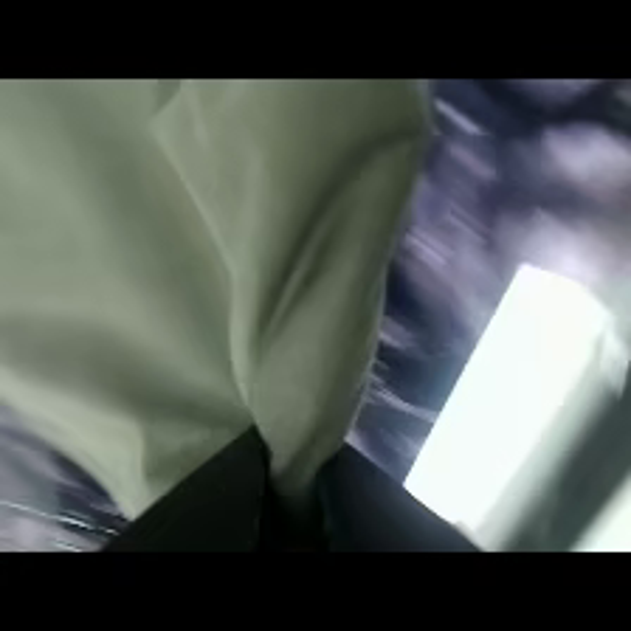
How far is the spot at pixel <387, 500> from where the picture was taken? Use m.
0.108 metres
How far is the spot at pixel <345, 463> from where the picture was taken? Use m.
0.129 metres
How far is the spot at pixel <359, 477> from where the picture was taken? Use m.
0.121 metres
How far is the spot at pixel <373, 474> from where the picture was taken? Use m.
0.122 metres
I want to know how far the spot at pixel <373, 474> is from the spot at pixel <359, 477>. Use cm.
0.3 centimetres
